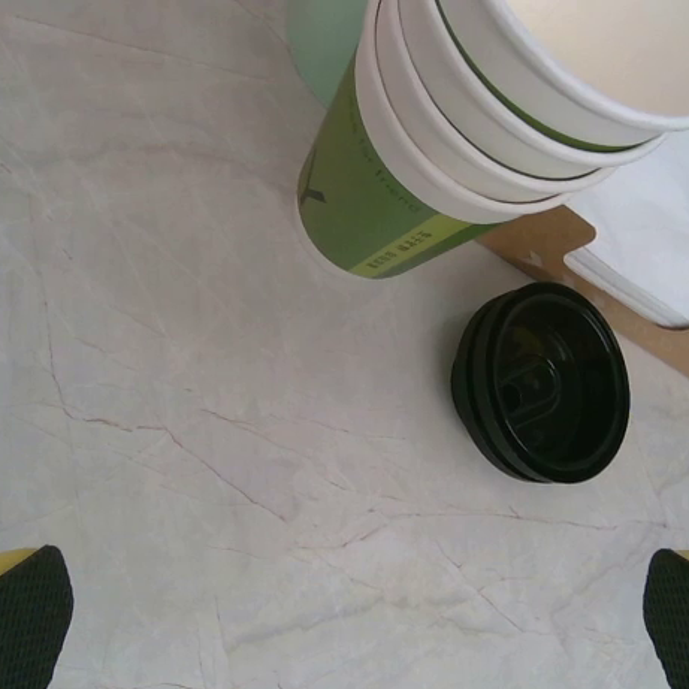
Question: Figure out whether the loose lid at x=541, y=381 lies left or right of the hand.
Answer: right

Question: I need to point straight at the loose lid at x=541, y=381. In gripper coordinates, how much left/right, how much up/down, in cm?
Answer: 8.8 centimeters to the right, 5.8 centimeters down

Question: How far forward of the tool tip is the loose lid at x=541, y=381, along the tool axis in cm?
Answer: around 17.5 centimeters

